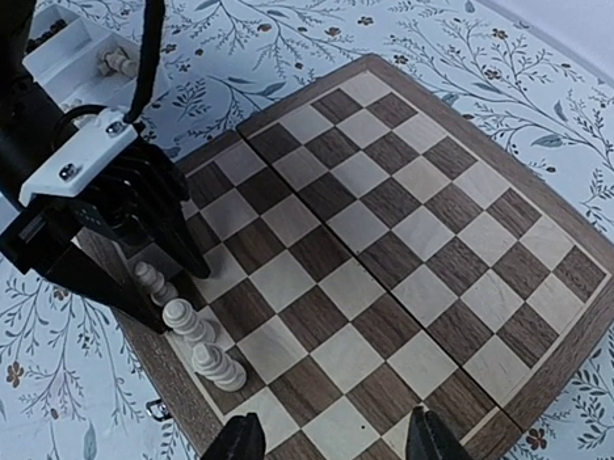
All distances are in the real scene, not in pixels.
Prompt: Calculate the distance from point (53, 232) to point (101, 359).
Response: 12.0 cm

Prompt: what's the gap in depth from point (53, 232) to point (101, 359)
Response: 8.1 cm

Prompt: What is the distance between the camera and point (67, 79)?
Response: 39.7 cm

Prompt: What's the distance between point (349, 151) and point (537, 205)?
Response: 13.8 cm

Prompt: Checking: how far is point (415, 224) from my camera right now?
Response: 27.9 cm

Prompt: I'd like the distance from the camera to point (537, 205).
Response: 28.0 cm

Prompt: Say the depth of point (349, 151).
Response: 31.2 cm

Prompt: For this image, is point (504, 91) less than 18 cm away from the camera? Return a boolean.
Response: false

